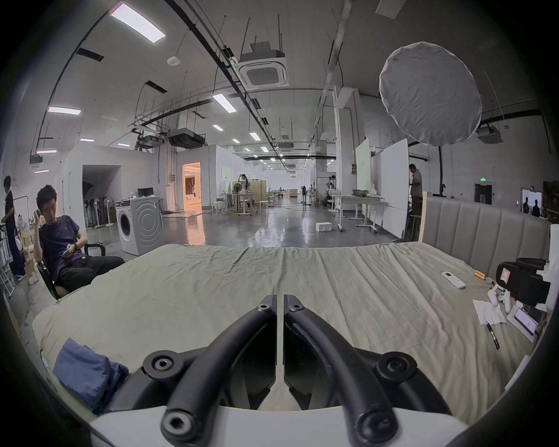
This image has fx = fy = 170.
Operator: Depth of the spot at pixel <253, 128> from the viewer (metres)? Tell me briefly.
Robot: Close to 6.74 metres.
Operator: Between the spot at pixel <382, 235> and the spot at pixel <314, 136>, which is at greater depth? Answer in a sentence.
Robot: The spot at pixel <314, 136> is further.
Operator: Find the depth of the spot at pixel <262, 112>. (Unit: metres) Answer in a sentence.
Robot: That's 6.44 metres.
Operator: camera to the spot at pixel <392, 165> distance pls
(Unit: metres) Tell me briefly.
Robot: Approximately 2.63 metres.
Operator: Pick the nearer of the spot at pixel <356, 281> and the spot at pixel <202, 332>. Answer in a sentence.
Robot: Pretty sure it's the spot at pixel <202, 332>.
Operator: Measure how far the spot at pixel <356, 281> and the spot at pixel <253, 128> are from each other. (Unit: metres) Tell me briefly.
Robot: Somewhere around 7.85 metres.
